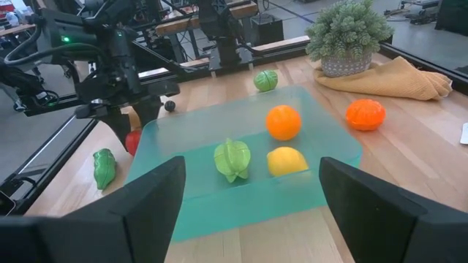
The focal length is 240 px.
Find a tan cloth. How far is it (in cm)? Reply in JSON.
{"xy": [392, 79], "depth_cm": 41.2}
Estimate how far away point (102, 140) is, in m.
0.500
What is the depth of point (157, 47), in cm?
190.0
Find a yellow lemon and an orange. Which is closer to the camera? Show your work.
Yellow lemon: pixel (287, 160), depth: about 29.0 cm
Orange: pixel (283, 117), depth: about 35.0 cm
Comparison: 29.0 < 35.0
Answer: yellow lemon
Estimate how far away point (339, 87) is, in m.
0.457
